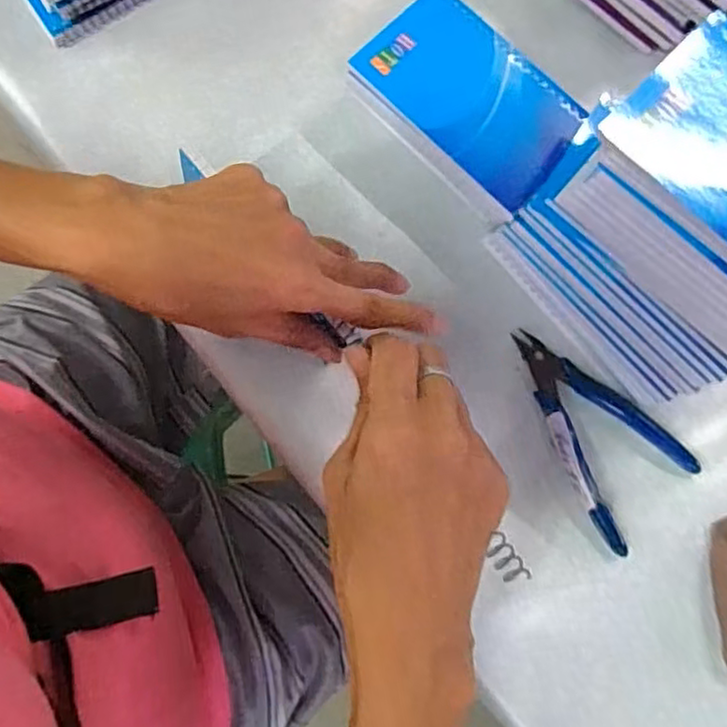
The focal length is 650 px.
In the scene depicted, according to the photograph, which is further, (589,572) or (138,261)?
(589,572)

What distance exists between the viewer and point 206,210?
0.899ft

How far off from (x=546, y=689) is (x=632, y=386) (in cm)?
16.7

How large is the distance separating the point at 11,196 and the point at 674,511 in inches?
15.19

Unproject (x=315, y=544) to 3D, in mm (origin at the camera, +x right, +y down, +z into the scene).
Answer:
(-42, 137, 556)

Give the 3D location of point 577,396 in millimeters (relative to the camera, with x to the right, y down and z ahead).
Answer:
(124, 14, 411)

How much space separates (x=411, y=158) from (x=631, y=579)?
27.0 centimetres

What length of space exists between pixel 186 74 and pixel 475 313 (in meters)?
0.240

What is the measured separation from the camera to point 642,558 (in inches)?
15.80

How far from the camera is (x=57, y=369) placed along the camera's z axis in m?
0.500

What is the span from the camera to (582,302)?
0.387 metres

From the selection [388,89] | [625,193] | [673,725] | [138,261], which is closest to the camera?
[138,261]

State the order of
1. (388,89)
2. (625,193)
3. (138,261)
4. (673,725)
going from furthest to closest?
(673,725) → (388,89) → (625,193) → (138,261)

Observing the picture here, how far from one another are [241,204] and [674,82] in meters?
0.192

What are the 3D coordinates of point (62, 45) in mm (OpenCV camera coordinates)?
(-198, -210, 383)

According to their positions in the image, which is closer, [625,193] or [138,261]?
[138,261]

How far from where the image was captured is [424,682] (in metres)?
0.263

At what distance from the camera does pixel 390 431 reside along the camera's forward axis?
25.9cm

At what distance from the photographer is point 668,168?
279mm

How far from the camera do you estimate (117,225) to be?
26.3 cm

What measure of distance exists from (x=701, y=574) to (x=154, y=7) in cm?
47.6

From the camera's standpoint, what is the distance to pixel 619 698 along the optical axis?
398 millimetres
